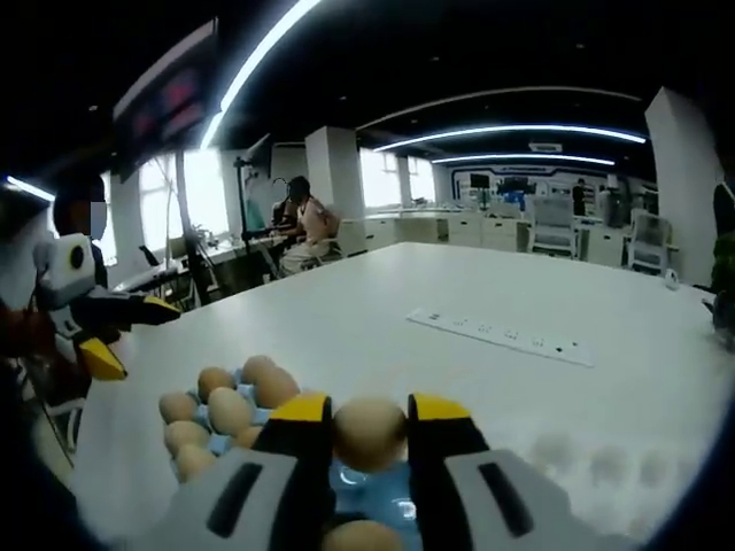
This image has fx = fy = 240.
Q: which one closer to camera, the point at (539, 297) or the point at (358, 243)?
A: The point at (539, 297)
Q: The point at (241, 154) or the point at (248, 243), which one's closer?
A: The point at (248, 243)
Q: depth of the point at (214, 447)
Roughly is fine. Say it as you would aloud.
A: Twelve centimetres
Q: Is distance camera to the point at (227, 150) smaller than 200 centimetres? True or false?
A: False
